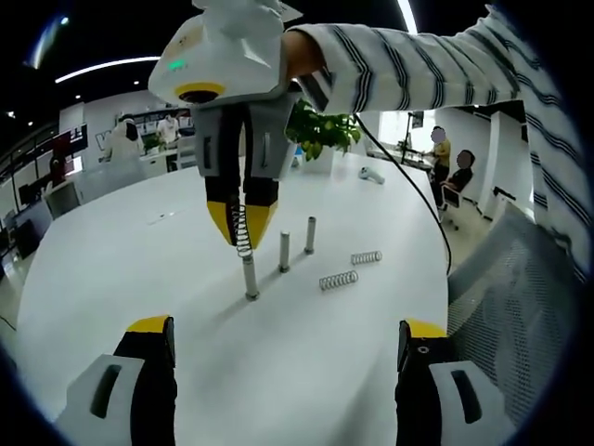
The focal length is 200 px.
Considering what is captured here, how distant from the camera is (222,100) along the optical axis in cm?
11.1

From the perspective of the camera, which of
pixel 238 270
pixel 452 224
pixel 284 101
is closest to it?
pixel 284 101

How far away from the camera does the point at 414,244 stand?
0.34m

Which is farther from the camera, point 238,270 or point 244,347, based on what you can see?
point 238,270

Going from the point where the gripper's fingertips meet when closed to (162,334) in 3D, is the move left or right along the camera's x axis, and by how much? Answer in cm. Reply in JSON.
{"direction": "left", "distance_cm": 6.6}

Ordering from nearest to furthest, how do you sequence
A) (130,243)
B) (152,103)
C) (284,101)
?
(284,101) → (130,243) → (152,103)

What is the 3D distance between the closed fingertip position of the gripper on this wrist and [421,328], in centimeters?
7.8

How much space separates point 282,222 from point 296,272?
0.16 meters

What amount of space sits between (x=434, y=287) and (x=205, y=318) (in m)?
0.32

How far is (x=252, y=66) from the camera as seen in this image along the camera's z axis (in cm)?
7.0

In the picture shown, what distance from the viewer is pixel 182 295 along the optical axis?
0.21m

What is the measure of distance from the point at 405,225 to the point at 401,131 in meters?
5.24

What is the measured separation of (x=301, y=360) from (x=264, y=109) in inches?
8.31

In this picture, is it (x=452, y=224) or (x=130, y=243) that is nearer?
(x=130, y=243)

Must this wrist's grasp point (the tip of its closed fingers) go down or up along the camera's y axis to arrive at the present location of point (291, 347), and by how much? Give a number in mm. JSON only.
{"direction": "down", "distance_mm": 55}

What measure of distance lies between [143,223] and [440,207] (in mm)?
3569

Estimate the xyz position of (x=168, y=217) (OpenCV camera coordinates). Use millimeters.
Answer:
(-298, -32, 408)

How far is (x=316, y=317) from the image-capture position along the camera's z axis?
0.20m

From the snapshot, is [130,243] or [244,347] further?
[130,243]

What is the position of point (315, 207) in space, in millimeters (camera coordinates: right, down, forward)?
(59, -58, 482)

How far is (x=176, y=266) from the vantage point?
262 mm

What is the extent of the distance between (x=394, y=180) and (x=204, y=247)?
0.91 m

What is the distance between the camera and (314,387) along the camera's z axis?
129 mm

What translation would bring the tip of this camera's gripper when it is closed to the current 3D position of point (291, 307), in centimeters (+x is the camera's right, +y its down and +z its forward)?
(-0.3, 2.9, 9.9)

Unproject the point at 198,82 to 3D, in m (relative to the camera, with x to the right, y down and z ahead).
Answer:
(-0.046, -0.073, 0.067)

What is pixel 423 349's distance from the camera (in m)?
0.06

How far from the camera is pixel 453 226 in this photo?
90.05 inches
